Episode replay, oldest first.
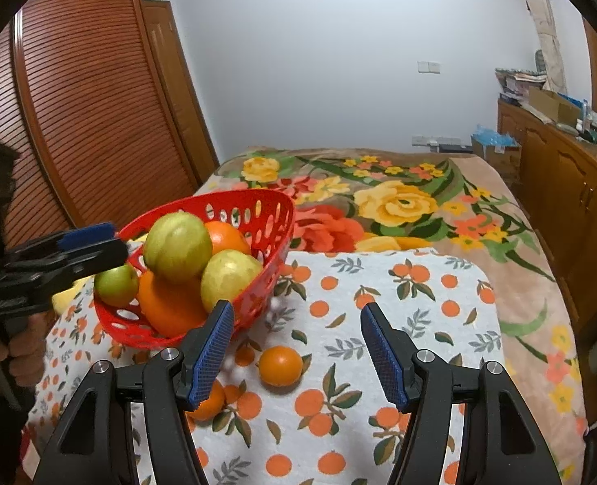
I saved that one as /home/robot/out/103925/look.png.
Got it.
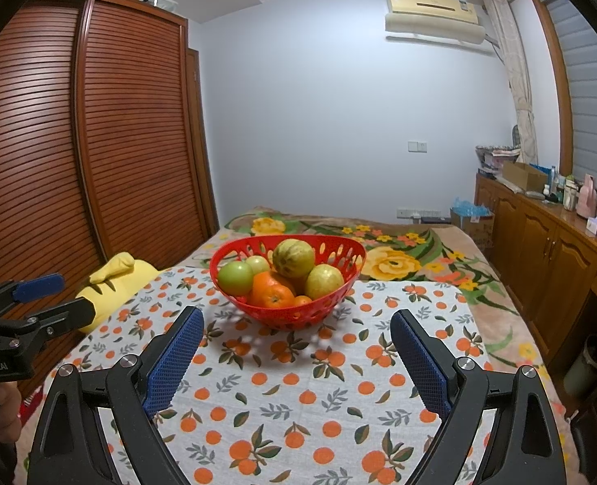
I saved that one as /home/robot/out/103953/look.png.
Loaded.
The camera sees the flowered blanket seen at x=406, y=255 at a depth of 1.10 m.
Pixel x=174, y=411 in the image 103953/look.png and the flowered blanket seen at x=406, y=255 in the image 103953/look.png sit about 1.09 m from each other.
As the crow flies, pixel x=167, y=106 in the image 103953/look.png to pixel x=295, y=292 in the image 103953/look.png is 1.21 m.
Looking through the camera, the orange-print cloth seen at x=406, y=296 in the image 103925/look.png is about 0.24 m away.
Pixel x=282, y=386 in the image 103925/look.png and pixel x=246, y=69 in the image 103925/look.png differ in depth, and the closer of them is pixel x=282, y=386 in the image 103925/look.png.
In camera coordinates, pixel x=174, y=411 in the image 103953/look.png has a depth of 0.24 m.
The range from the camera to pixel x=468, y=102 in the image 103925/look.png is 1.37 m.
